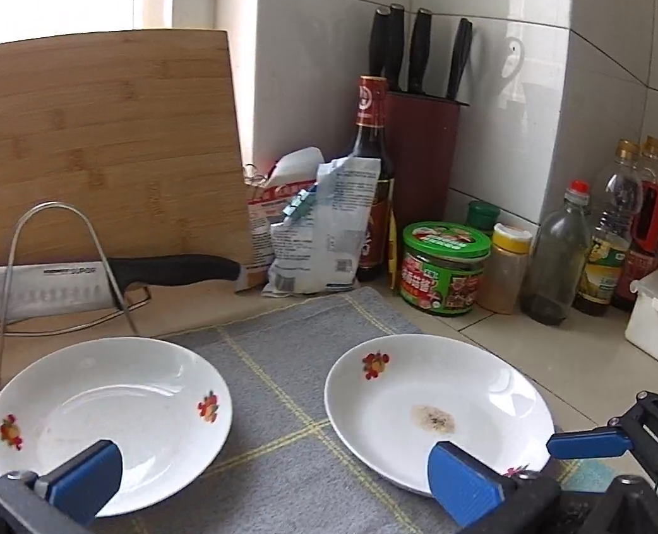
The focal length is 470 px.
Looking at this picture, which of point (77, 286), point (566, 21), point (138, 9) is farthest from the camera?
point (138, 9)

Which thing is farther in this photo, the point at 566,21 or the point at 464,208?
the point at 464,208

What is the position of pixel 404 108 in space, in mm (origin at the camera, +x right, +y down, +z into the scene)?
(91, -188, 531)

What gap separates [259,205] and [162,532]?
1.230 ft

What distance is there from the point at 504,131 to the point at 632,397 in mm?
346

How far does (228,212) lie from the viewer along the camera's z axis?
17.97 inches

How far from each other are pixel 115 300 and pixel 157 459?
0.162m

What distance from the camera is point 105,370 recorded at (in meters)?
0.342

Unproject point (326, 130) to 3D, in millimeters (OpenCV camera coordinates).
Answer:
(0, -179, 597)

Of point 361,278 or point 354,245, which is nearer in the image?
point 354,245

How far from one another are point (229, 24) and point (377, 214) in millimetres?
299

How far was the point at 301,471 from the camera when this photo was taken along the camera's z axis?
295 mm

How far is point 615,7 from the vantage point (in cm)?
50.5

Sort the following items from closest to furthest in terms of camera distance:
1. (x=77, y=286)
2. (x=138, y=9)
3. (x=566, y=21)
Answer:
(x=77, y=286)
(x=566, y=21)
(x=138, y=9)

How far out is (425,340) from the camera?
0.407m

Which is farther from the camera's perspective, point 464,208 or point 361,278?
point 464,208

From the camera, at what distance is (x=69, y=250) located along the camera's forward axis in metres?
0.360

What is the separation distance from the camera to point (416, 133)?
54.8 centimetres

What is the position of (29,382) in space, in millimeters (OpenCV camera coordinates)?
(-228, 83, 300)

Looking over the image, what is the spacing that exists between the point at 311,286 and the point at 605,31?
533 mm

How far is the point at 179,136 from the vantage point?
0.420 m

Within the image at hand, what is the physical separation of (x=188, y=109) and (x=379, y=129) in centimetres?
21.1

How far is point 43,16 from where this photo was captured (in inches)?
18.21
